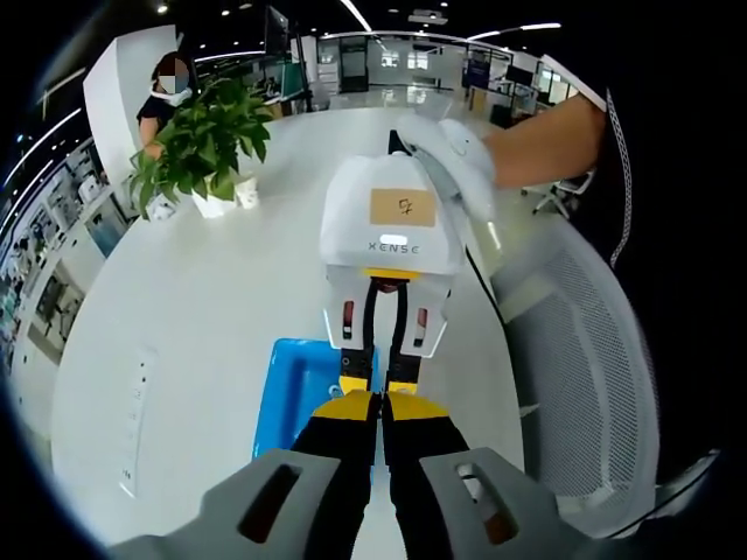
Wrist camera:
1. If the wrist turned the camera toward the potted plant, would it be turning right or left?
left
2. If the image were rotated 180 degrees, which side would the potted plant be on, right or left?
right
